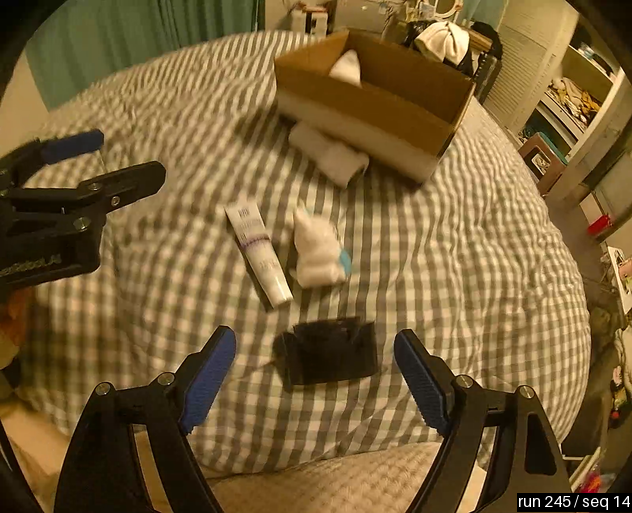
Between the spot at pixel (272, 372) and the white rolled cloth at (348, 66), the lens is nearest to the spot at pixel (272, 372).
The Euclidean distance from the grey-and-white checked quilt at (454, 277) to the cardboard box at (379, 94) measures 7.7 inches.
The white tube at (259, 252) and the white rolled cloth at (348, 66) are 12.4 inches apart.
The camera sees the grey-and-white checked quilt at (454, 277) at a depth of 8.7 inches.
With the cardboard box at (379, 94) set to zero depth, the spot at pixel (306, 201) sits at 2.5 inches.
